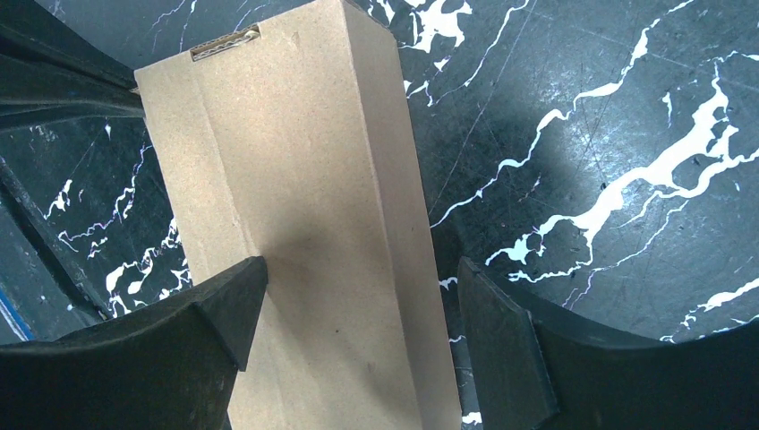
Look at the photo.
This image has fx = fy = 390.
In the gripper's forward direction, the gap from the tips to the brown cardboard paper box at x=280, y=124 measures 2.7 centimeters.
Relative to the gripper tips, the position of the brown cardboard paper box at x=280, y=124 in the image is higher.
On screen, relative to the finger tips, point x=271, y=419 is lower.
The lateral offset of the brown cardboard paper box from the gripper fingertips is 2.6 centimeters left.
